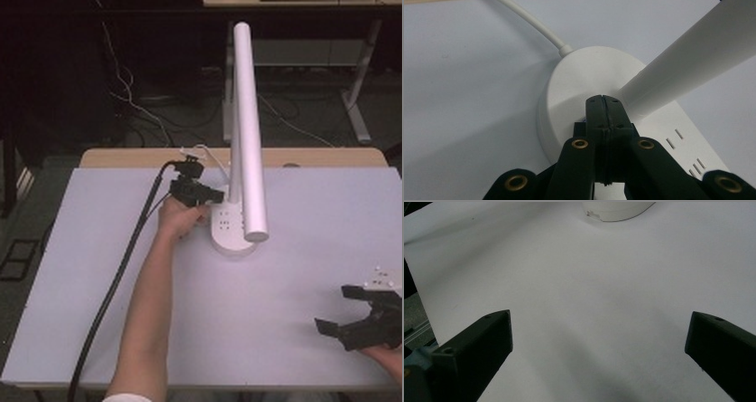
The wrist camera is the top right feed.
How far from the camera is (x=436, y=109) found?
0.364 ft

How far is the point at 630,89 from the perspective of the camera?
0.094 metres

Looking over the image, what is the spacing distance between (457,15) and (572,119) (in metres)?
0.115

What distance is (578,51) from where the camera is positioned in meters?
0.132

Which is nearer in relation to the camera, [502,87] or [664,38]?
[502,87]

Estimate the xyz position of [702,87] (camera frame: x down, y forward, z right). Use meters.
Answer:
(-0.014, 0.231, 0.147)

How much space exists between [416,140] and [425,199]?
30 millimetres

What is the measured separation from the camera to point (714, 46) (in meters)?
0.067

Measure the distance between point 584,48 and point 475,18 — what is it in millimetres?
85

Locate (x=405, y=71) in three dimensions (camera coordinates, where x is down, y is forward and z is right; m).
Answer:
(-0.017, 0.113, -0.100)

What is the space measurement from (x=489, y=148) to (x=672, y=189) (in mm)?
99

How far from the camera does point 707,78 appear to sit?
0.075 metres

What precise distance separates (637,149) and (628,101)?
34 millimetres

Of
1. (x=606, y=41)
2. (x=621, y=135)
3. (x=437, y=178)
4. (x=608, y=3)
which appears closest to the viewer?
(x=621, y=135)

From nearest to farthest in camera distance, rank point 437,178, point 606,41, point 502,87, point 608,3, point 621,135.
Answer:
point 621,135 < point 437,178 < point 502,87 < point 606,41 < point 608,3

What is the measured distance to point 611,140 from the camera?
0.244 ft

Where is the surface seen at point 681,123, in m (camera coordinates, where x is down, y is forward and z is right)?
(0.017, 0.141, 0.074)

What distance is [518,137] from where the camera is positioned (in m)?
0.122

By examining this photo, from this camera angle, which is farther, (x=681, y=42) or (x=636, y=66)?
(x=636, y=66)

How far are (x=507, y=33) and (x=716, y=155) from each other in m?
0.177

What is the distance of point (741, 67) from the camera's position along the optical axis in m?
0.299

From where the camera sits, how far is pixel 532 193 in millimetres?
53

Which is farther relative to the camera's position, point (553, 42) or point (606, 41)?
point (606, 41)
